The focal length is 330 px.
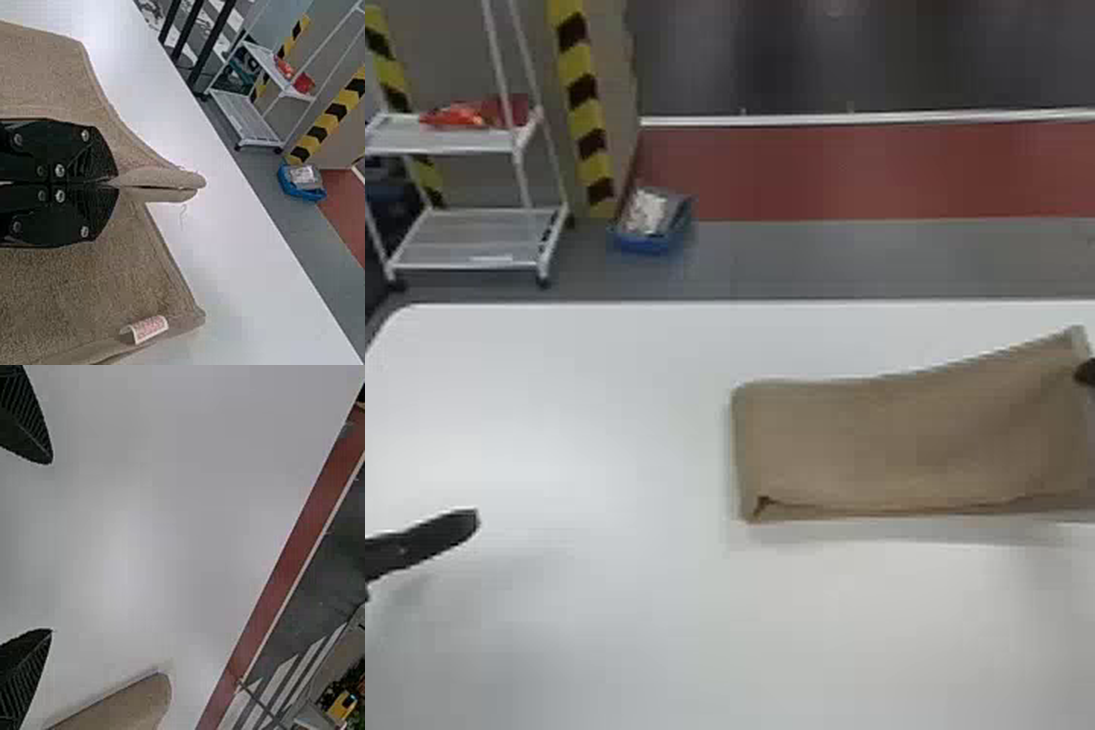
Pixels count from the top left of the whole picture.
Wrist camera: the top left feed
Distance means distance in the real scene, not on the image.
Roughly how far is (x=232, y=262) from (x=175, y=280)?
2.81 inches

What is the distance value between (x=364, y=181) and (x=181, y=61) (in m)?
1.818

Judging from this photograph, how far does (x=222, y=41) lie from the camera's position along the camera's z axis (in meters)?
3.167

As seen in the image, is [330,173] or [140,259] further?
[330,173]

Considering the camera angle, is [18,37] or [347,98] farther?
[347,98]

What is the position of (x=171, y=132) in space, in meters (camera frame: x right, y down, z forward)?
(-0.014, -0.068, 0.461)

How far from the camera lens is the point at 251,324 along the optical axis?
0.989ft

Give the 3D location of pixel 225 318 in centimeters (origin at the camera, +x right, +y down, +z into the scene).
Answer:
(4.0, 12.3, 29.6)

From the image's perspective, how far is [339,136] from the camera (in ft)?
7.093

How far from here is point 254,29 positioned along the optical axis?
98.45 inches

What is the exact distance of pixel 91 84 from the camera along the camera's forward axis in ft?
1.454

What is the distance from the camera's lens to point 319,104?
2040mm

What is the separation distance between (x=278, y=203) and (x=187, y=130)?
61.17 inches

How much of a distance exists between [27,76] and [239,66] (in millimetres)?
2474

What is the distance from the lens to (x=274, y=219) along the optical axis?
5.875 feet

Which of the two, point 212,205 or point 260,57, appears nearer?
point 212,205

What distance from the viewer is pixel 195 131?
49.0 cm
